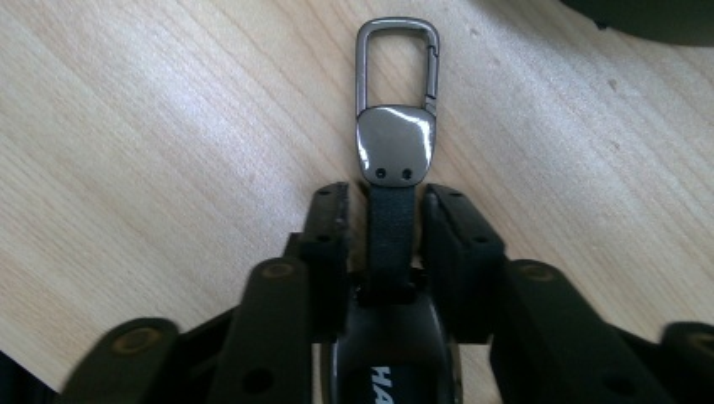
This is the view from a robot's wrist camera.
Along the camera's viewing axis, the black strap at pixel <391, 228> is 8.7 centimetres out.
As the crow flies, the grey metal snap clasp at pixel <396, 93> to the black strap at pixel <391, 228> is 3.9 centimetres.
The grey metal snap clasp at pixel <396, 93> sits 10.1 centimetres from the camera.
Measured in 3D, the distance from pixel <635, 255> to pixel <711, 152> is 3.5 centimetres.
